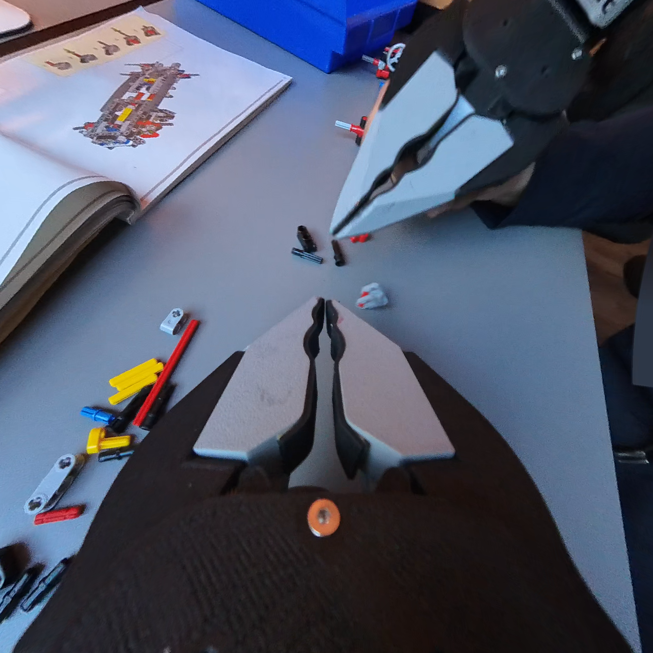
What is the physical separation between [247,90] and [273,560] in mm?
388

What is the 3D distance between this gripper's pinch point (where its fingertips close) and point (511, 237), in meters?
0.229

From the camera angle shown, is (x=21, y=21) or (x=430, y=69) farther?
(x=21, y=21)

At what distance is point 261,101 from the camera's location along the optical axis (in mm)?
283

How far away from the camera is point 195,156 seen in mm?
229

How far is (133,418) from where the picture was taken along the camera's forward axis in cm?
14.1

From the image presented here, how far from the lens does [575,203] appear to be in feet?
0.863

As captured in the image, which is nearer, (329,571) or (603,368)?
(329,571)

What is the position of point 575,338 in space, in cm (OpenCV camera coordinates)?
(20.4, 1.0, 22.4)

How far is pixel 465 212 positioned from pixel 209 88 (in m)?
0.290

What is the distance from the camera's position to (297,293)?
0.641ft

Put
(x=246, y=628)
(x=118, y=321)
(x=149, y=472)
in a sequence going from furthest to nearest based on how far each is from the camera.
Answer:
(x=118, y=321), (x=149, y=472), (x=246, y=628)

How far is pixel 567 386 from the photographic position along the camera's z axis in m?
0.201

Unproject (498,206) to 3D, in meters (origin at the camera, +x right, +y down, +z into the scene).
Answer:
(0.174, -0.121, 0.277)

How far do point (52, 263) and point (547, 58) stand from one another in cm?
28.3

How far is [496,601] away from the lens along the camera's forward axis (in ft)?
0.134

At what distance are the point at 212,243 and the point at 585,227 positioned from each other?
379 millimetres

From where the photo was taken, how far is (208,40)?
0.331 meters

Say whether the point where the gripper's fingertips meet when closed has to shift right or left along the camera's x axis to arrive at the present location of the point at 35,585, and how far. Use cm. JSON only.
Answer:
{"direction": "left", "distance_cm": 11.6}

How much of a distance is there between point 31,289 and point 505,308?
0.316 m

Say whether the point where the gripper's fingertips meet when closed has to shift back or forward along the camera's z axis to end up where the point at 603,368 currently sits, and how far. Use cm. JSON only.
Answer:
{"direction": "forward", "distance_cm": 8.2}

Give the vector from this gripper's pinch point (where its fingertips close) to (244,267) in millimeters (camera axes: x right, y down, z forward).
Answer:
(-59, -28, 44)

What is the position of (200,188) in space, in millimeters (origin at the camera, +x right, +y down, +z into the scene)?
(-102, -112, 223)

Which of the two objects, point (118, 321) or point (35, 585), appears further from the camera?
point (118, 321)

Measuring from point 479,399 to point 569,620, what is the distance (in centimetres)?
15.9

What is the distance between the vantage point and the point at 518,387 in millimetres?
193

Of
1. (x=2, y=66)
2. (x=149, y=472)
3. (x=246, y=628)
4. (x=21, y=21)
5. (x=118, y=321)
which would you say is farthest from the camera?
(x=21, y=21)
